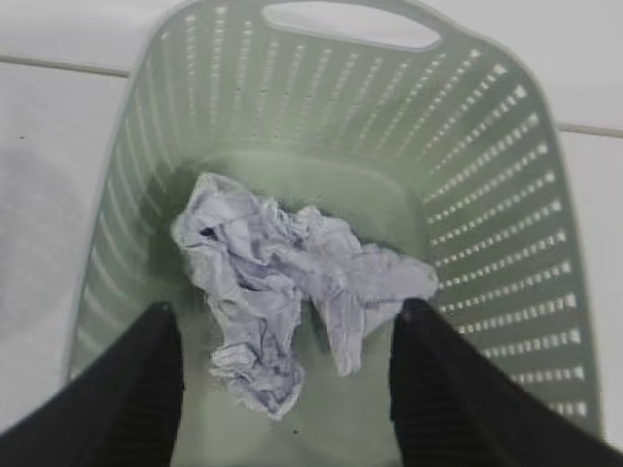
Query: How far off is the surface at 253,313 from whoever took this picture? Tell me briefly.
Result: Maybe 24.1 cm.
Query: How far off is the surface at 220,188 from whoever took this picture? Tell me briefly.
Result: Maybe 26.0 cm.
Query: How far off is the surface at 474,247 from whoever took this picture? Tell me briefly.
Result: Maybe 25.5 cm.
Query: How far off is the surface at 547,69 from whoever took this picture? Tell me briefly.
Result: Maybe 33.8 cm.
